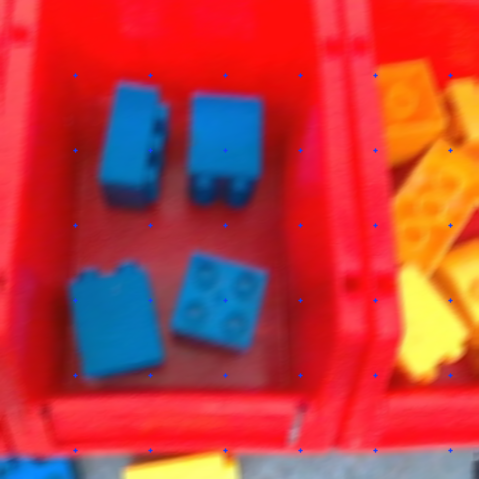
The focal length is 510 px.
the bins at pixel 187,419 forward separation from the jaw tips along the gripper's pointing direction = 7 centimeters.
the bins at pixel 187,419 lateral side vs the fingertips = Left.
